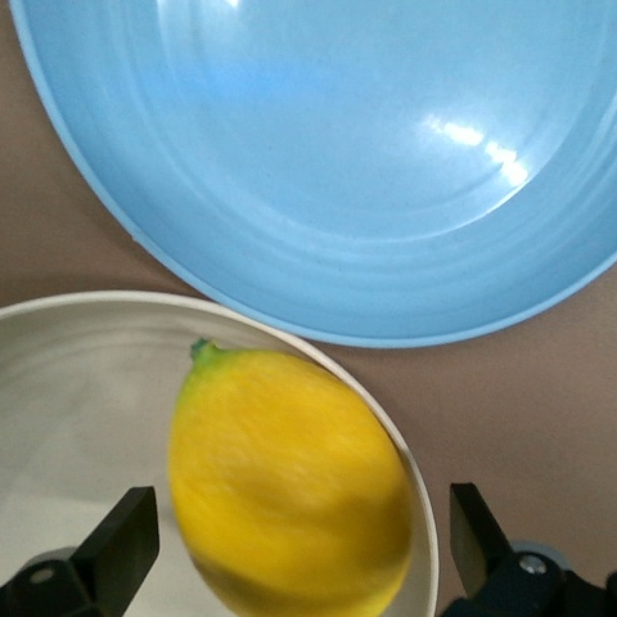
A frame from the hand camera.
Q1. The blue plate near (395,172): left or right of the hand?
A1. Right

Q2. Find the gripper displacement, left-right and up-down in the camera view, that aligns it with the lemon. Answer in inches.
A2. 0.1 inches to the left, then 0.8 inches up

